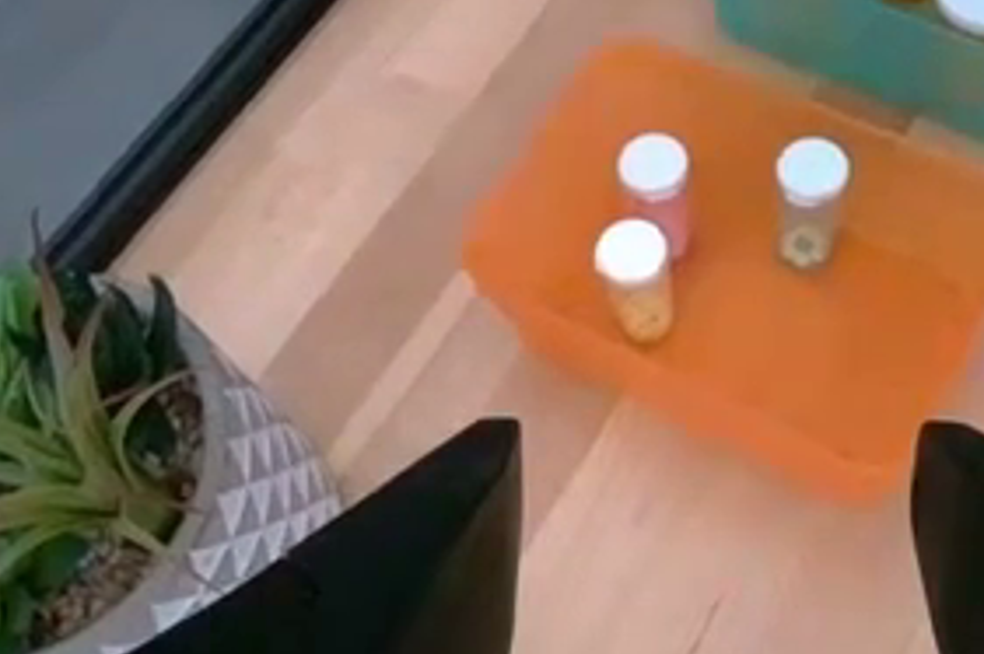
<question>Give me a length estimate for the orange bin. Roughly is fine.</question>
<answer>Looks like 196 mm.</answer>
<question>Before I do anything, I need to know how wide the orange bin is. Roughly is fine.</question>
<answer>About 134 mm.</answer>
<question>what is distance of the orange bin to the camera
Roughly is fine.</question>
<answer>I'd say 463 mm.</answer>
